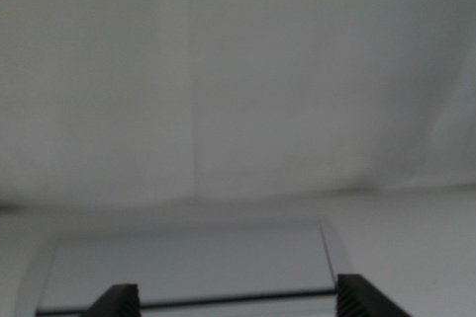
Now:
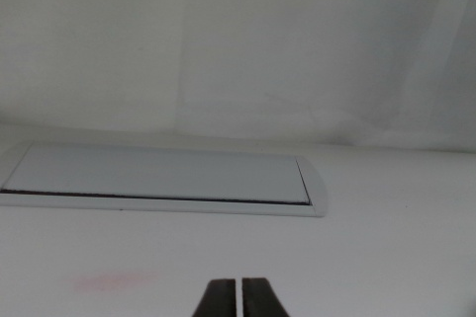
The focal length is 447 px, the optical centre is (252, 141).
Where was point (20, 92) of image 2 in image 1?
[39, 187]
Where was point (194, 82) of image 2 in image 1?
[208, 159]
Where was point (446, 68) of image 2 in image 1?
[475, 113]
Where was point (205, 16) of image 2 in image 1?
[210, 103]
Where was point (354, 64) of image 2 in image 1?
[373, 125]
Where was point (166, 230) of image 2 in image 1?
out of view
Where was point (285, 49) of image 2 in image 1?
[298, 121]
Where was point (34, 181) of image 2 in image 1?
[65, 295]
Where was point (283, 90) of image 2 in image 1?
[300, 155]
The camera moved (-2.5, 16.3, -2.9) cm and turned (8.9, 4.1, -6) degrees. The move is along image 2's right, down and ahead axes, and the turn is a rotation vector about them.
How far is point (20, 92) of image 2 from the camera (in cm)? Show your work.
In image 1: (39, 187)
Lens distortion: small
Without the rotation = (39, 187) rotated by (-8.9, -4.1, 6) degrees = (-15, 236)
Shift in y = 236 - 92 = 144 px
Pixels from centre = 236 - 141 = 95 px
Depth = (focal length * move down - pixels from centre * move ahead) / shift = (447 * 16.3 - 95 * (-2.9)) / 144 = (7286.1 - (-275.5)) / 144 = 7561.6 / 144 = 52.5 cm
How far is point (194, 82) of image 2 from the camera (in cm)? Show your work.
In image 1: (208, 159)
Lens distortion: small
Without the rotation = (208, 159) rotated by (-8.9, -4.1, 6) degrees = (169, 223)
Shift in y = 223 - 82 = 141 px
Pixels from centre = 223 - 141 = 82 px
Depth = (focal length * move down - pixels from centre * move ahead) / shift = (447 * 16.3 - 82 * (-2.9)) / 141 = (7286.1 - (-237.8)) / 141 = 7523.9 / 141 = 53.4 cm
